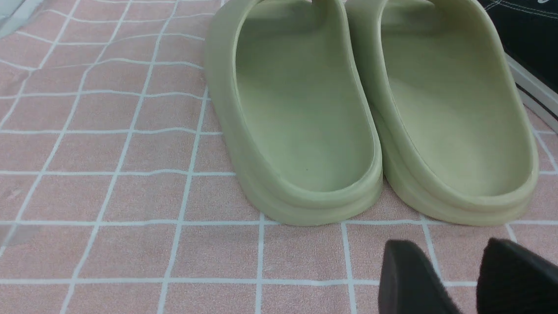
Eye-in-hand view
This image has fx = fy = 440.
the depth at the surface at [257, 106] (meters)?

0.307

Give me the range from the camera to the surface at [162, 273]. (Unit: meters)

0.236

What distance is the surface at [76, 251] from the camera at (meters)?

0.246

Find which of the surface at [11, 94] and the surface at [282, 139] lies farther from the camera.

surface at [11, 94]

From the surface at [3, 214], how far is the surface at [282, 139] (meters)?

0.174

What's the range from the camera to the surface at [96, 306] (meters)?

0.222

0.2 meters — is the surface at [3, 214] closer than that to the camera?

no

